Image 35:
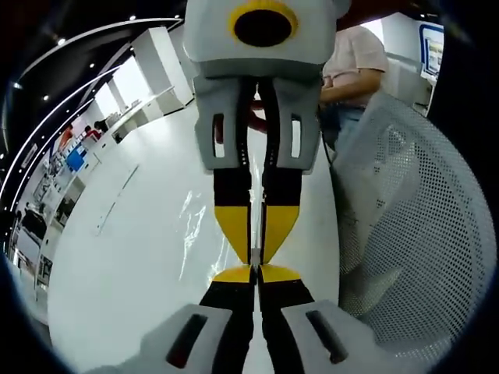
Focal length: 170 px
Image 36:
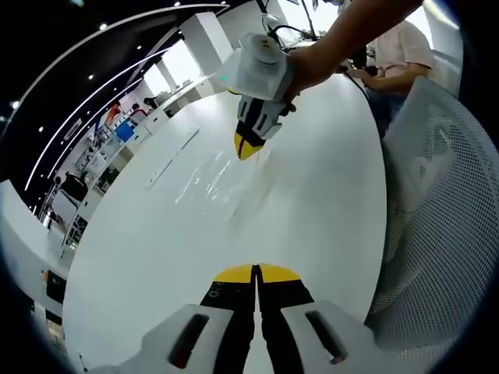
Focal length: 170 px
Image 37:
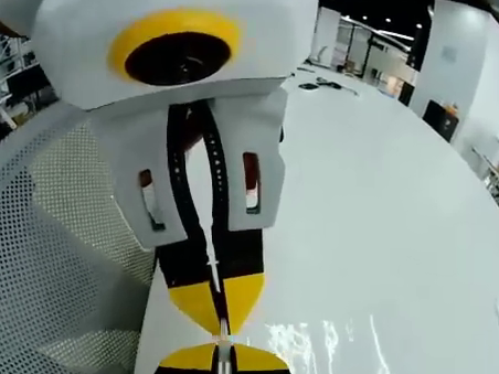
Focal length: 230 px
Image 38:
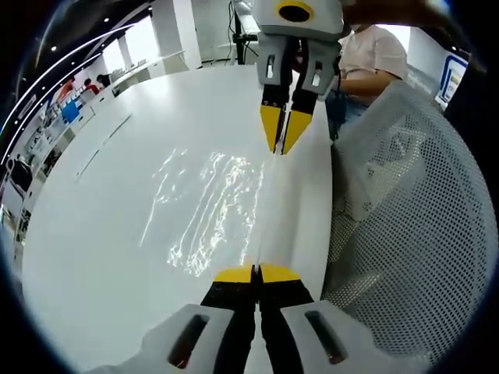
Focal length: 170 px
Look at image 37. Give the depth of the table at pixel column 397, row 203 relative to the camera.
13.5 in.
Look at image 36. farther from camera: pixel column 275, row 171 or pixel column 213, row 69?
Pixel column 213, row 69.
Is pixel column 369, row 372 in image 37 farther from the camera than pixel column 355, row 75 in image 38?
No.
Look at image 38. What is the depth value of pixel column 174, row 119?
13.3 in.
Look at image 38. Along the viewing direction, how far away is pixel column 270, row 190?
8.0 in.
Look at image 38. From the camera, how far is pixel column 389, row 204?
5.0 in.
